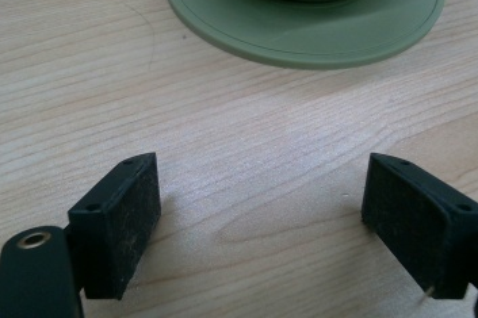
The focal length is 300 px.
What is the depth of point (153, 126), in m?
0.123
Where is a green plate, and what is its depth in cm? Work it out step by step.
Pixel: (282, 33)
Edges: (195, 31), (427, 31)
Apparent size = 427 - 195 = 232 px
Physical size: about 11.6 cm
Distance from the camera = focal length * physical size / apparent size = 300 * 11.6 / 232 = 15.0 cm
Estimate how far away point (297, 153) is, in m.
0.117
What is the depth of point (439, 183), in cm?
7.1
